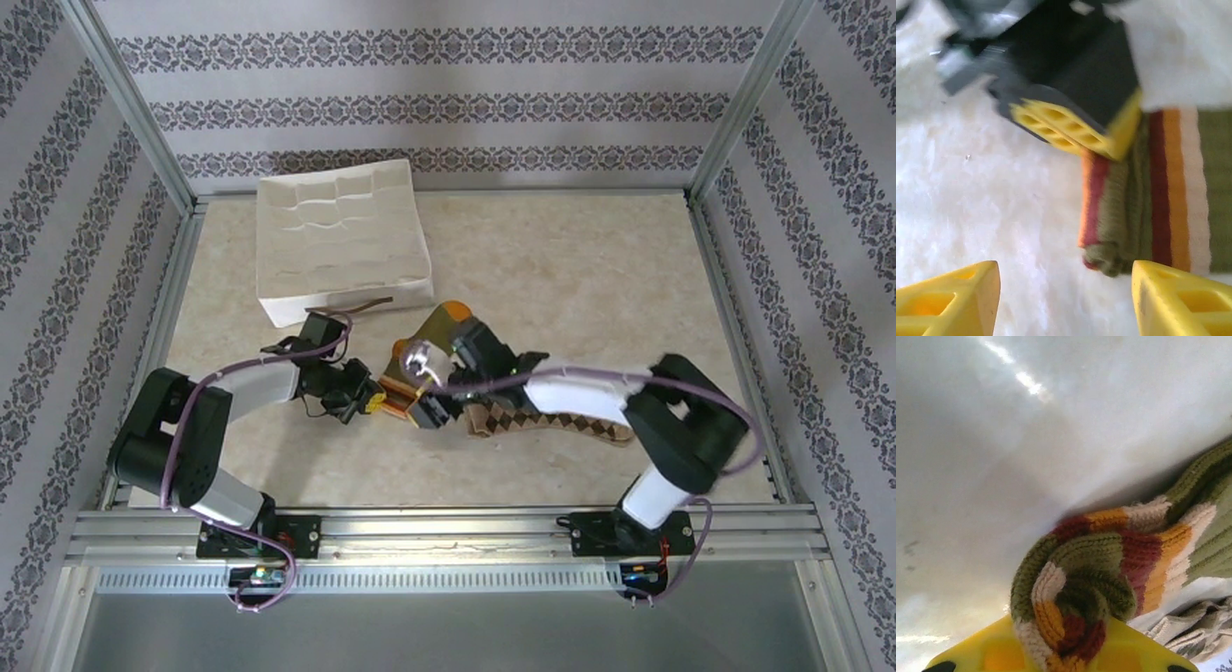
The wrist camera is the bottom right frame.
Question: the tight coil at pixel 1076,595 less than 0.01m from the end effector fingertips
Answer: No.

